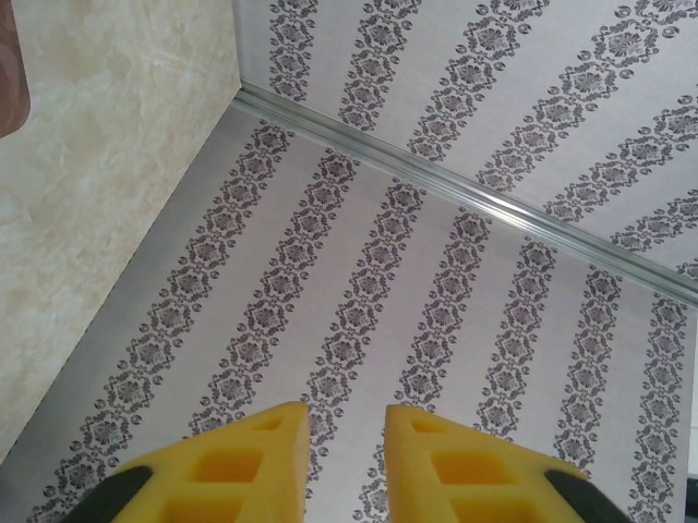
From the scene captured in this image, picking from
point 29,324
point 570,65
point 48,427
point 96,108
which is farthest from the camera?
point 48,427

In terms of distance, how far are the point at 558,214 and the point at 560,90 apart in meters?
0.27

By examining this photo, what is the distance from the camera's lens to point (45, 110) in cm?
34.9

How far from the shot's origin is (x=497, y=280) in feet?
2.50

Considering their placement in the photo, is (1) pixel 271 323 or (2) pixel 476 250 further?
(2) pixel 476 250

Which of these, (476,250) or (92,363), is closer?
(92,363)

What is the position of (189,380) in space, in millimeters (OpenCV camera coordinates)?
(-225, 171, 632)

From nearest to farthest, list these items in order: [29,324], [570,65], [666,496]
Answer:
[29,324], [570,65], [666,496]

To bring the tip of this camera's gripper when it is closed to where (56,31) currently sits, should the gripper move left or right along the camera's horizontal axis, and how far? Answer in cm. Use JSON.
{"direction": "left", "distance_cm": 22.1}

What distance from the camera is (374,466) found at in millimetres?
636

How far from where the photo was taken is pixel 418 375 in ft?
2.26

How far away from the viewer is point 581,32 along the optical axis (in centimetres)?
49.0

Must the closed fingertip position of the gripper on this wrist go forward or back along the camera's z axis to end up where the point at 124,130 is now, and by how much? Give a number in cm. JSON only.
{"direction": "forward", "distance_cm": 37.1}

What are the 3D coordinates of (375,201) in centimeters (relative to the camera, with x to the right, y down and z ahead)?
(6.1, -11.6, 77.7)

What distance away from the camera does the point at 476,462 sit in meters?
0.07

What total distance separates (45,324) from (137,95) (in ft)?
0.90

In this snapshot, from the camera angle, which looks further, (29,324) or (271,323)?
(271,323)

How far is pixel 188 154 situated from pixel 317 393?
413mm

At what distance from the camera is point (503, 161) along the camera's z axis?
0.71m

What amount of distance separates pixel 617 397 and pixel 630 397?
26 mm

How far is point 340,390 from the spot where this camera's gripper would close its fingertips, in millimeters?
591

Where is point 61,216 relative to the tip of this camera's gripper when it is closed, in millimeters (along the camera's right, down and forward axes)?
(-280, -83, 330)

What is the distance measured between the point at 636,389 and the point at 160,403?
2.586 ft

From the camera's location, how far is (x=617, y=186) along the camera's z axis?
2.194ft

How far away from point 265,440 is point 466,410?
0.68 m

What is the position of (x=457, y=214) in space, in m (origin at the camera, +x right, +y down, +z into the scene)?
(0.214, -0.094, 0.793)

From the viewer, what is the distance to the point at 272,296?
2.272ft
